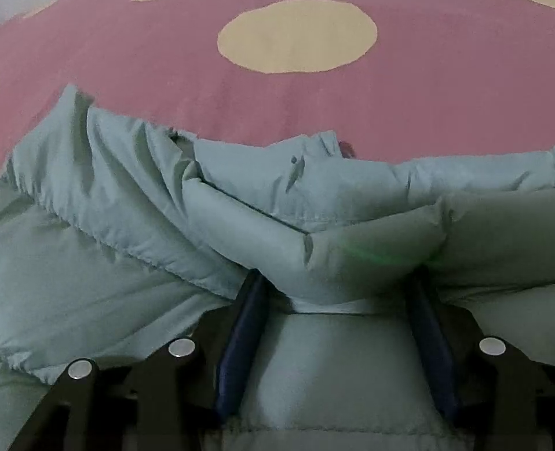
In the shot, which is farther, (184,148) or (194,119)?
(194,119)

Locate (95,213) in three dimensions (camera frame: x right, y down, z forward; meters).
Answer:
(-0.078, -0.004, 0.138)

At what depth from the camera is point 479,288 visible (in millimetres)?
103

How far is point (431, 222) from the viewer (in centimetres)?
9.8

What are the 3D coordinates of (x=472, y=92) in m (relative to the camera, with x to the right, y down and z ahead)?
(0.110, -0.076, 0.171)

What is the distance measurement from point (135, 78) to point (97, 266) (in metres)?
0.165

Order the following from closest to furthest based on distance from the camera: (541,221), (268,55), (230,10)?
(541,221), (268,55), (230,10)

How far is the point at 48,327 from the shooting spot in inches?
4.44

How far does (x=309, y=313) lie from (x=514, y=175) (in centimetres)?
9.4

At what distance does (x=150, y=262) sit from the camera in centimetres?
12.9

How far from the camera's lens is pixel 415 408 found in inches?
3.06

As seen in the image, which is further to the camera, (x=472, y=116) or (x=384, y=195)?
(x=472, y=116)

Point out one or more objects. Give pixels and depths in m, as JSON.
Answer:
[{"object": "puffy pale-blue quilted jacket", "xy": [116, 235], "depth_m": 0.134}]

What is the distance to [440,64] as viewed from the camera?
18.8 cm

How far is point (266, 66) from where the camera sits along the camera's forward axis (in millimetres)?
209

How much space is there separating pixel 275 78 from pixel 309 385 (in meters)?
0.174

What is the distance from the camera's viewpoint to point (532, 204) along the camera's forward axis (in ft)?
0.300

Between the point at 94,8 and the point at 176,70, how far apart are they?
0.976 feet
